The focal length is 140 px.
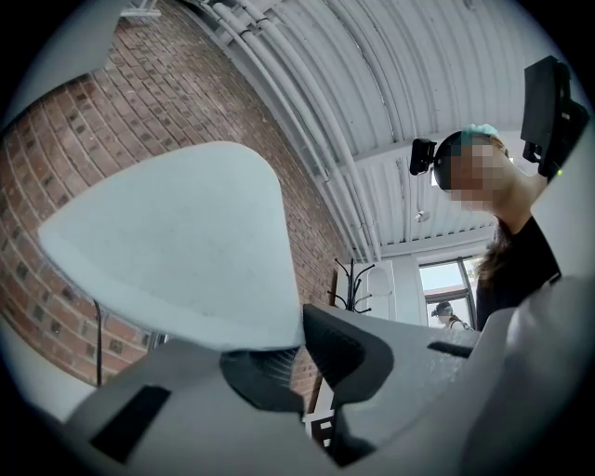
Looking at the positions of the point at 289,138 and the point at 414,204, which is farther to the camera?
the point at 414,204

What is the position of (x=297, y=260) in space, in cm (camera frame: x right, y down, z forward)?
(-0.1, 17.3, 95.5)

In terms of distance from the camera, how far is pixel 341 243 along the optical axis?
1.916 m

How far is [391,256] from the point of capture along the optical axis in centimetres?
234.6

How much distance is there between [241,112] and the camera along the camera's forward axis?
690 mm

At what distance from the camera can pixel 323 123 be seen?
1.241m

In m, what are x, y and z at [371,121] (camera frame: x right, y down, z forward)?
(0.747, -1.167, 1.100)

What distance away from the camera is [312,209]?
4.288 feet

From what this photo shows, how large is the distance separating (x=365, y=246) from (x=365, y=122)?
163.0 cm

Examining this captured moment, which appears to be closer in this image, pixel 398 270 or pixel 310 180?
pixel 310 180

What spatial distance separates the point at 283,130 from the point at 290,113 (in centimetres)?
19.7

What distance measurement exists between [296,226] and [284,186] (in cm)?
29.9

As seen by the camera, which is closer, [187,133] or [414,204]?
[187,133]

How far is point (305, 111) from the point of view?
34.98 inches

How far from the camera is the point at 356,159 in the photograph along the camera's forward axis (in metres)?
1.331

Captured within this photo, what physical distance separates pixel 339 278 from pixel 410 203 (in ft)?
4.968

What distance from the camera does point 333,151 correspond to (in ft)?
4.794
